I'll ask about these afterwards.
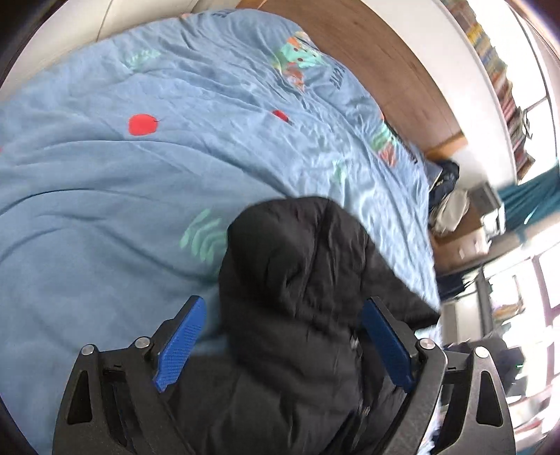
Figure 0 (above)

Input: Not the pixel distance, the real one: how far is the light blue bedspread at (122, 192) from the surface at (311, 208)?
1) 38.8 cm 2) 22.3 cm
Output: 2
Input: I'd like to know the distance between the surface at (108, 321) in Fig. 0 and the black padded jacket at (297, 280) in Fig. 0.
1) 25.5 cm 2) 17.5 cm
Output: 2
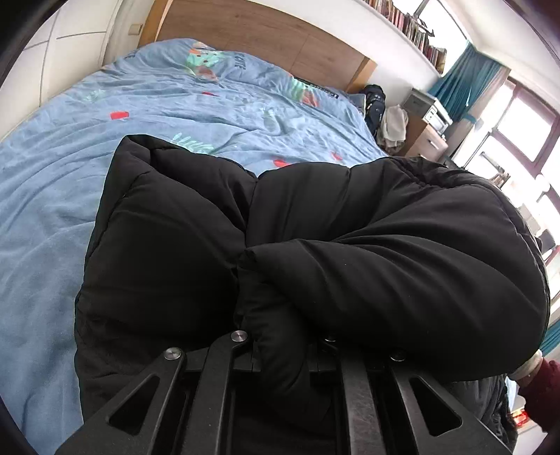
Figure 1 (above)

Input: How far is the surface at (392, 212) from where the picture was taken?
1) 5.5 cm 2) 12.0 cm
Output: 2
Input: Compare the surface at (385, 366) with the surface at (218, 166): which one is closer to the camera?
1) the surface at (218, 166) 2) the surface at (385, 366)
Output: 2
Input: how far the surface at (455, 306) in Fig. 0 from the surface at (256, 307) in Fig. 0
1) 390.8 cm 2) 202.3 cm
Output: 2
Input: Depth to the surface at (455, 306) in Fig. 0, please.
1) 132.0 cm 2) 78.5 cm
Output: 1
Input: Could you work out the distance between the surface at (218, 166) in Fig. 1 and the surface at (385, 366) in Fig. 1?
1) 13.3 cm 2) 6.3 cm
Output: 1
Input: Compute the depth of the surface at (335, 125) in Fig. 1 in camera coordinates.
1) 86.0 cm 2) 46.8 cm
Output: 1
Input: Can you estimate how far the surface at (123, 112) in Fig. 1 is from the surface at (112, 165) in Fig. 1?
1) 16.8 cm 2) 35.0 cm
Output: 2
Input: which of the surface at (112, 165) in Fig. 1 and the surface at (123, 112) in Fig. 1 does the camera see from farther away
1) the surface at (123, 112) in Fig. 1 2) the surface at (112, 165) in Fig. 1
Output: 1
